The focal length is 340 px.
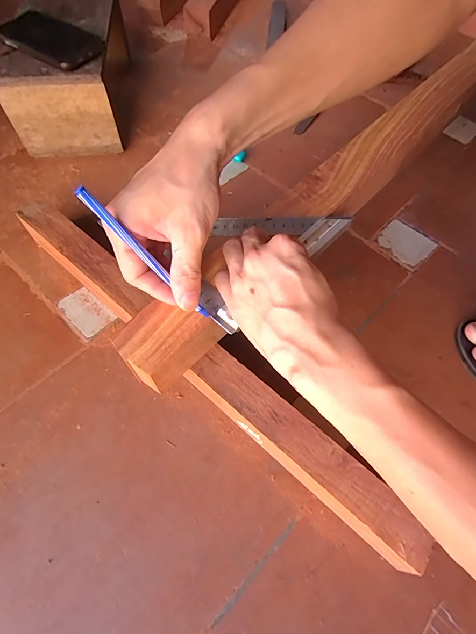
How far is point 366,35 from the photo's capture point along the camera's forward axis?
10.29 inches

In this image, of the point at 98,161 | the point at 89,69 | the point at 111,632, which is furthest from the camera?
the point at 98,161

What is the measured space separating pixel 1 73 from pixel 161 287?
448 mm

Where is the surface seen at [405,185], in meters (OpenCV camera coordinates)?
(0.267, -0.208, 0.561)

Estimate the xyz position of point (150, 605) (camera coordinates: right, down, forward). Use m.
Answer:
(-0.078, 0.257, 0.285)

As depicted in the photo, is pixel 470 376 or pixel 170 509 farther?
pixel 470 376

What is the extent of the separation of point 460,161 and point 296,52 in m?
0.468

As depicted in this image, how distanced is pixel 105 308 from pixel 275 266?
0.879 feet

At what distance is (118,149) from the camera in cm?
57.9

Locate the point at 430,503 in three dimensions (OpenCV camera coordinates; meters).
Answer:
(0.107, 0.104, 0.183)

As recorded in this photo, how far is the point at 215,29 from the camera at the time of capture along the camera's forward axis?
769 mm

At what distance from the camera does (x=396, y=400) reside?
0.674 feet

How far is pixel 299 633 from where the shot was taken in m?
0.277

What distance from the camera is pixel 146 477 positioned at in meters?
0.338

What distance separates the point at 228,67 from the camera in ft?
2.391

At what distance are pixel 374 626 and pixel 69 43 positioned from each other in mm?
771

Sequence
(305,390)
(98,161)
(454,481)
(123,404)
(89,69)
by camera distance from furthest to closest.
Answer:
(98,161) → (89,69) → (123,404) → (305,390) → (454,481)

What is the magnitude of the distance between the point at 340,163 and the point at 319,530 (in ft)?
1.325

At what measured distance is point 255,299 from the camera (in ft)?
0.873

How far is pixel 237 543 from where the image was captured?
309mm

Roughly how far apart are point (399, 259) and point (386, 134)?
160 mm

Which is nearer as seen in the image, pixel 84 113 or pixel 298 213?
pixel 298 213

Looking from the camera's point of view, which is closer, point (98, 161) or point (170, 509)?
point (170, 509)
